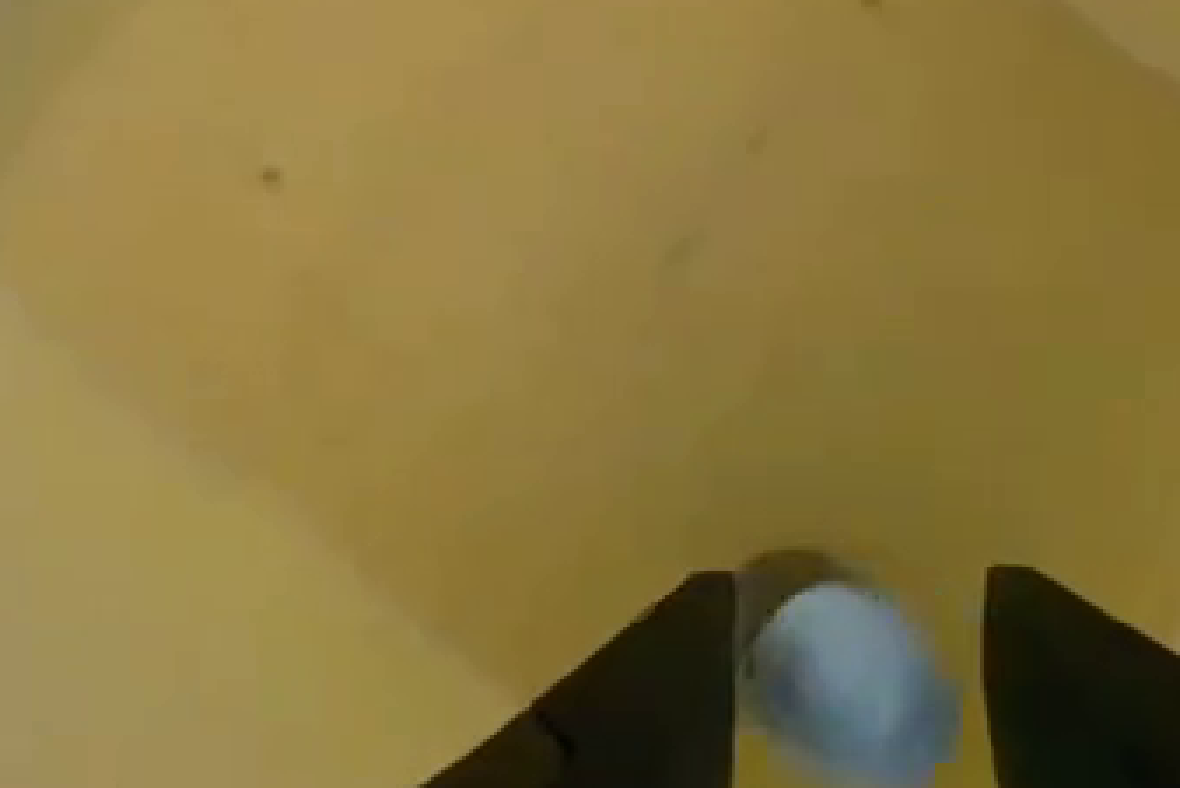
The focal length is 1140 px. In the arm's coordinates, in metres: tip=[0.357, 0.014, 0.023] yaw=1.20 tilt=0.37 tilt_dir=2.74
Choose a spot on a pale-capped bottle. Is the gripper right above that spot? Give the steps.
Pale-capped bottle: at (849, 681)
Spot straight below the gripper: (814, 606)
Error right in the image ≈ 0.004 m
Error up in the image ≈ -0.007 m
Image right, in the arm's axes = (cos(yaw), sin(yaw)) = (cos(1.20), sin(1.20)) = (0.362, 0.932)
Image up, in the arm's axes = (-sin(yaw), cos(yaw)) = (-0.932, 0.362)
Move = error right · image right + error up · image up = 0.004 · (0.362, 0.932) + (-0.007) · (-0.932, 0.362) = (0.008, 0.001) m
Target = tip + move = (0.357, 0.014) + (0.008, 0.001) = (0.365, 0.015) m
Length of the move = √(0.008² + 0.001²) = 0.008 m
Lined up (within 0.02 m)? 0.008 < 0.02, so yes
